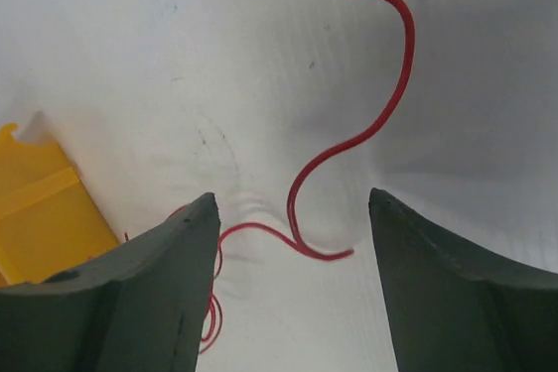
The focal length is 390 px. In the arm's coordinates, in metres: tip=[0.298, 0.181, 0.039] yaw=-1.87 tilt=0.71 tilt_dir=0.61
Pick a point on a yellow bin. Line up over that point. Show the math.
Yellow bin: at (42, 224)
Where the gripper would land: (332, 168)
Offset right in the picture ≈ -0.220 m
Offset up in the picture ≈ -0.096 m
Picture right, in the arm's axes = (cos(yaw), sin(yaw)) = (cos(-1.87), sin(-1.87)) = (-0.295, -0.956)
Picture up, in the arm's axes = (-sin(yaw), cos(yaw)) = (0.956, -0.295)
Move = offset right · picture right + offset up · picture up = -0.220 · (-0.295, -0.956) + (-0.096) · (0.956, -0.295) = (-0.027, 0.239) m
Target = tip + move = (0.298, 0.181) + (-0.027, 0.239) = (0.271, 0.420) m
Distance to move = √((-0.027)² + 0.239²) = 0.241 m
Already lined up (within 0.02 m)? 0.241 ≥ 0.02, so no
